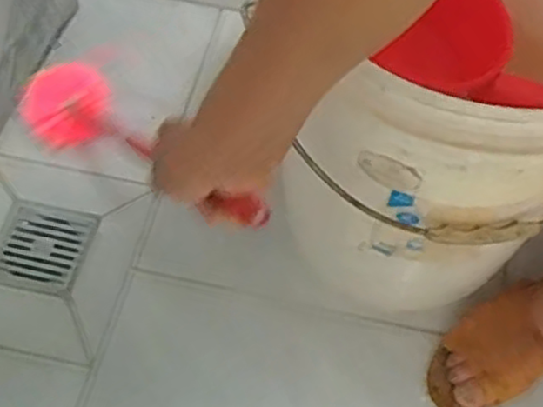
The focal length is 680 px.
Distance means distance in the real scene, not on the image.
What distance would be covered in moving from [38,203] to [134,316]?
177 mm

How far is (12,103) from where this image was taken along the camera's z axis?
0.804 metres

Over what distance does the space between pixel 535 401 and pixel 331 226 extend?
265 millimetres

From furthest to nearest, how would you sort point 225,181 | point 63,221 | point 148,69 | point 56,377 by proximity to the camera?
point 148,69, point 63,221, point 56,377, point 225,181

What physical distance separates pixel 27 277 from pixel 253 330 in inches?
9.71

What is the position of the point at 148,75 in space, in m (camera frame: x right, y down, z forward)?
(-0.153, -0.159, 0.851)

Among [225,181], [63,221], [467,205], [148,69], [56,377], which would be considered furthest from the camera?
[148,69]

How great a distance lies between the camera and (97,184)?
0.798m

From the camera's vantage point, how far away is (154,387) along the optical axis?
688 millimetres

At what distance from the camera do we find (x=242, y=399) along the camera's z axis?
68.7cm

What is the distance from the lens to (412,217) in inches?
20.94

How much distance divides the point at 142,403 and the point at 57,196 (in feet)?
0.838

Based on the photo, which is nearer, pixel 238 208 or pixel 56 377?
pixel 238 208

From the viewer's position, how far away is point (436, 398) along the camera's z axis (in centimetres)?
66.0

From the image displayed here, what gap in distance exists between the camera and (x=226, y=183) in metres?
0.425

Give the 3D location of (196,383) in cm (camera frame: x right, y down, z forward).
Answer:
(-7.6, 18.2, 69.4)

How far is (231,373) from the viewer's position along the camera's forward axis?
0.701 metres

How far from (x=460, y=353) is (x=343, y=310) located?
0.127 m

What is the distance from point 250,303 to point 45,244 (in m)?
0.233

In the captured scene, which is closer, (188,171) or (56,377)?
(188,171)

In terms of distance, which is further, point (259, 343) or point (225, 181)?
point (259, 343)

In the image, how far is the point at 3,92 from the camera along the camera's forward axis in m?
0.793

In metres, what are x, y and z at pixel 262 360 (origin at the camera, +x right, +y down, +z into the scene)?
(-0.009, 0.162, 0.708)
